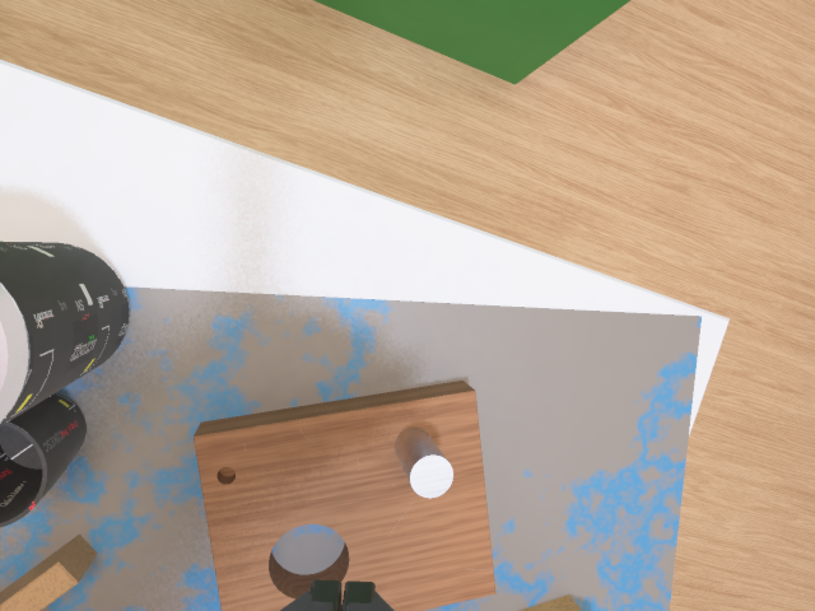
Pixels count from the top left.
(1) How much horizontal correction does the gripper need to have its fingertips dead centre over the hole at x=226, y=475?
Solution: 5.2 cm.
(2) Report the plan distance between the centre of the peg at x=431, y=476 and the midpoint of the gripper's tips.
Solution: 5.2 cm.
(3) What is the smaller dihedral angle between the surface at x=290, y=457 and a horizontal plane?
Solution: 0 deg.
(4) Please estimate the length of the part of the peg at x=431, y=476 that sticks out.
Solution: 4.2 cm.
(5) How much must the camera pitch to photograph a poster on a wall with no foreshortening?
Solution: 78 deg.
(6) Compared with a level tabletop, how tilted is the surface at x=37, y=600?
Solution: 0 deg.
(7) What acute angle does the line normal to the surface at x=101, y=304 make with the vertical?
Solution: 90 deg.
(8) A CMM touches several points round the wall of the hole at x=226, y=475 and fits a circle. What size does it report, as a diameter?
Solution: 0.9 cm.
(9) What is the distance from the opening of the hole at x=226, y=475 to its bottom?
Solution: 1.0 cm.
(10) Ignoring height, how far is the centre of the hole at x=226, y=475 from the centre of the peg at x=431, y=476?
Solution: 9.4 cm.
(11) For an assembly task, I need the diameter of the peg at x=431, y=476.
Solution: 2.0 cm.
